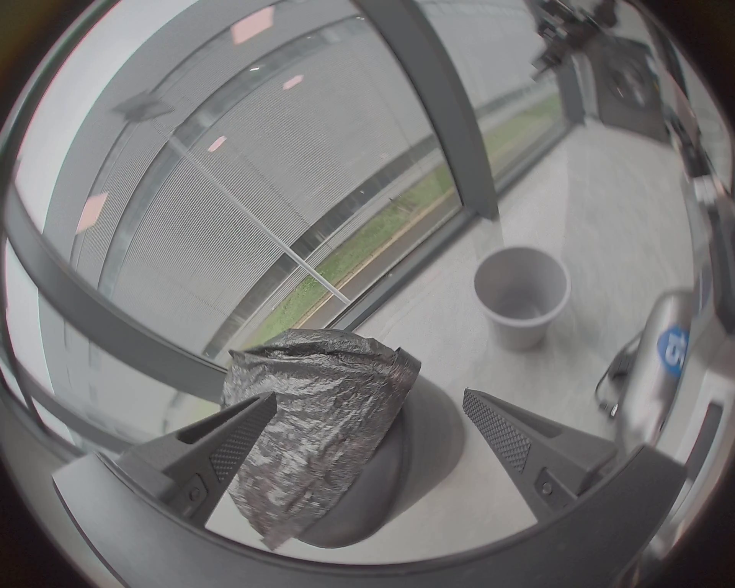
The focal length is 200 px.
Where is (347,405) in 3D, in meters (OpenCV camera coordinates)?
(-0.021, 0.109, 0.178)

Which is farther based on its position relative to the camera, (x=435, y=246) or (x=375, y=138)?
(x=435, y=246)

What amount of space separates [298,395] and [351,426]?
0.230 feet

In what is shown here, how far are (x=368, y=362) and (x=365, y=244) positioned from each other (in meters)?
0.66

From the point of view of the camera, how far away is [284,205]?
57.7 centimetres

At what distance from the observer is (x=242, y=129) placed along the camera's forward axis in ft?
1.32

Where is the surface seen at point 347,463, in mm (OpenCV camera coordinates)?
(-21, 169, 161)

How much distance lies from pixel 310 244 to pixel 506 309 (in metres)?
0.70

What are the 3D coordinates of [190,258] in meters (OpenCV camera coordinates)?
(-0.579, -0.120, 0.501)

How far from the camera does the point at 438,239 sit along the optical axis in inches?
33.48

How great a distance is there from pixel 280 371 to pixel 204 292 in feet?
1.96

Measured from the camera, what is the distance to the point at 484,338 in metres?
0.56

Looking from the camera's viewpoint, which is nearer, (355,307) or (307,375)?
(307,375)

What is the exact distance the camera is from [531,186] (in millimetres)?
762

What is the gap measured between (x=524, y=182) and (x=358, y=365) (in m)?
1.25

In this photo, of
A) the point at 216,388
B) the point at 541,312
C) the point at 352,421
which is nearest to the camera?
the point at 352,421

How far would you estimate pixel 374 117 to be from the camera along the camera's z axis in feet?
1.74

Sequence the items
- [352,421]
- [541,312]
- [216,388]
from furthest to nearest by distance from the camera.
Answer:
[216,388], [541,312], [352,421]

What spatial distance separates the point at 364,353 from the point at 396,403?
0.06 m

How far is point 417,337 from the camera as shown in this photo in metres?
0.69

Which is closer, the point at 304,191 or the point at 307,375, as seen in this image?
the point at 307,375

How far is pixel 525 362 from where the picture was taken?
0.45 metres

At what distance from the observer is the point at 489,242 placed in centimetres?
74.1
